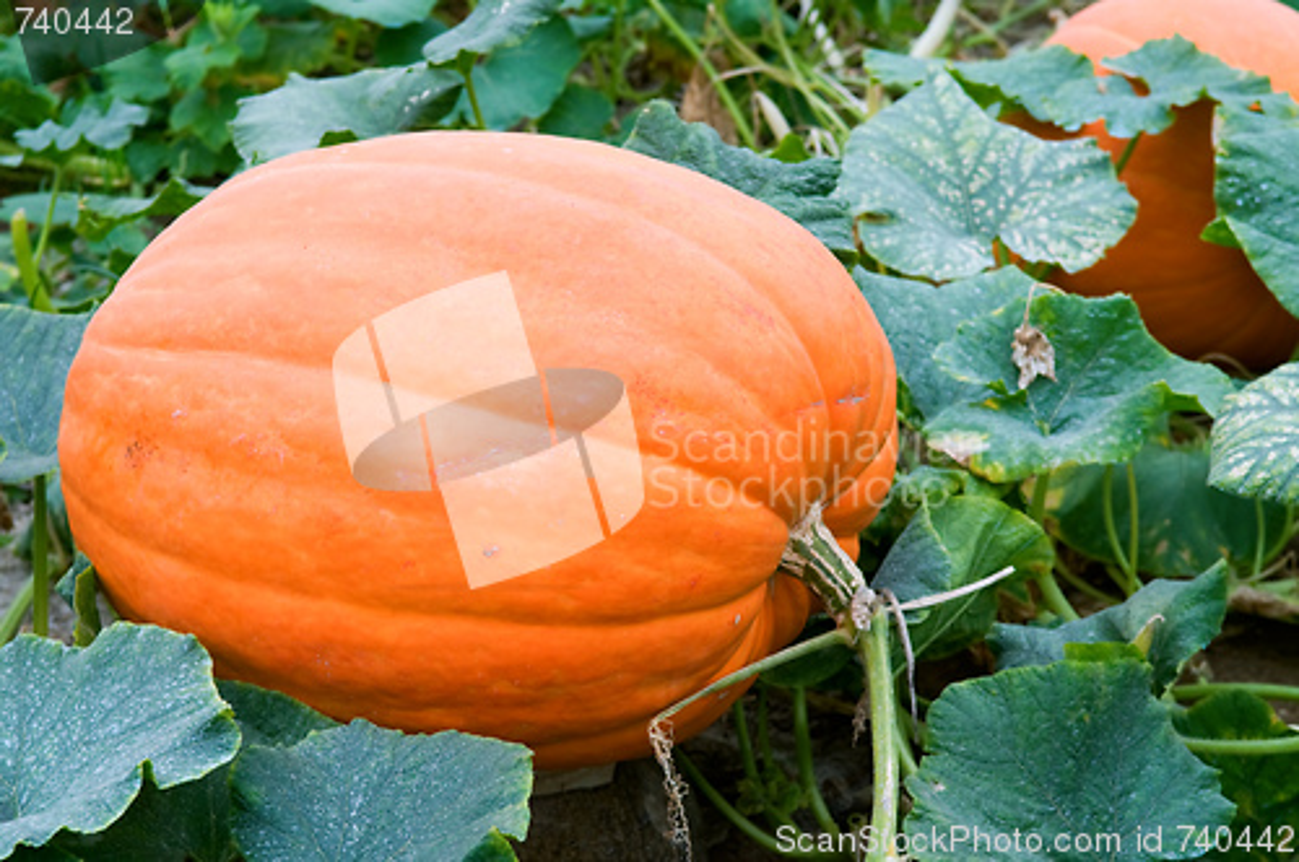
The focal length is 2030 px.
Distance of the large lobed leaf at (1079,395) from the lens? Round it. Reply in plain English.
1.3 m.

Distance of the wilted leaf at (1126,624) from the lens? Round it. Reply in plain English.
1.2 m.

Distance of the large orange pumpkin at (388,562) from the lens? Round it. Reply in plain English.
1.0 m.

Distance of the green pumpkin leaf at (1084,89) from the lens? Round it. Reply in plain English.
1.5 m.

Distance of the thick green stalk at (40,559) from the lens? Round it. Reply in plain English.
1.3 m.

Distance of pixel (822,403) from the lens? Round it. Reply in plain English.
1.1 m.

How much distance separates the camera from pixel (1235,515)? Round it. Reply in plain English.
Around 1.4 m.

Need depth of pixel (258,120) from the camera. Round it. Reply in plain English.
Approximately 1.4 m.

